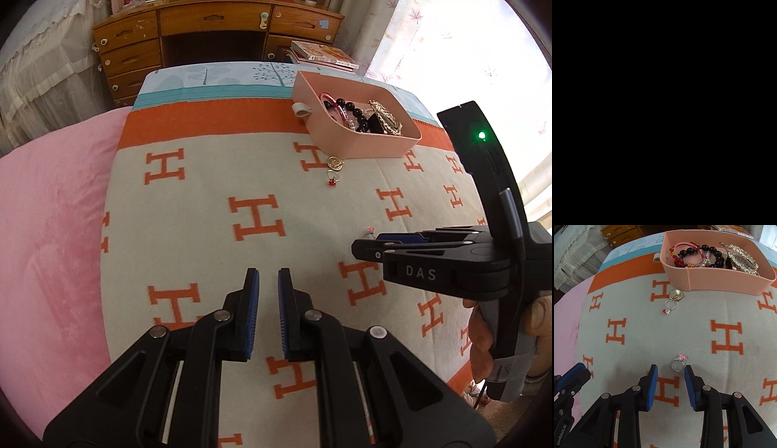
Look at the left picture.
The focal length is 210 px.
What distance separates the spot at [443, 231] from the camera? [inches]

about 5.6 in

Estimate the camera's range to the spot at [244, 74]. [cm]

about 30.6 cm

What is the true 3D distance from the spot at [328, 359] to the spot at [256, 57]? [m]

about 1.213 m

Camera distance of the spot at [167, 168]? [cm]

about 20.6 cm

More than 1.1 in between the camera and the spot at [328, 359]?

yes

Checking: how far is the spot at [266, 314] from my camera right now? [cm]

about 16.5 cm

